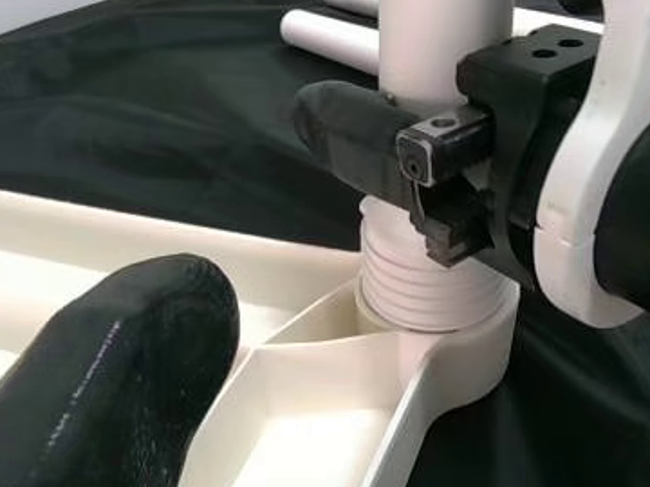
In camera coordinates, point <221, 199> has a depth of 41 cm.
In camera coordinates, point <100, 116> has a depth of 52 cm.
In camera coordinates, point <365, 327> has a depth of 26 cm.
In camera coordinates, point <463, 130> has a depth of 17 cm.
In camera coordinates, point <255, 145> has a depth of 47 cm.
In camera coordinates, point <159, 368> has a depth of 8 cm.
